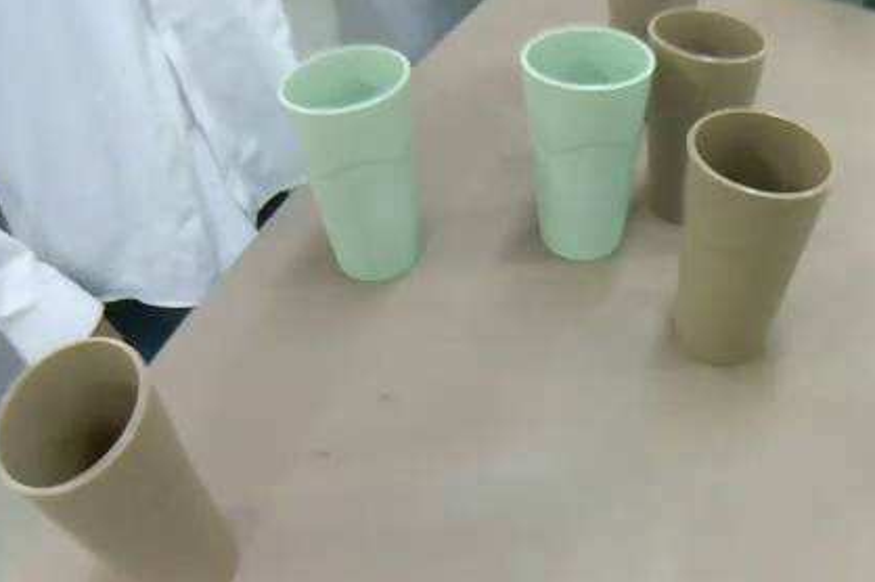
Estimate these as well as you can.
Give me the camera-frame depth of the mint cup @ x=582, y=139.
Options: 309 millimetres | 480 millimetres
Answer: 480 millimetres
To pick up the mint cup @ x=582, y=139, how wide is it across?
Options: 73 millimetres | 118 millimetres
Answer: 73 millimetres
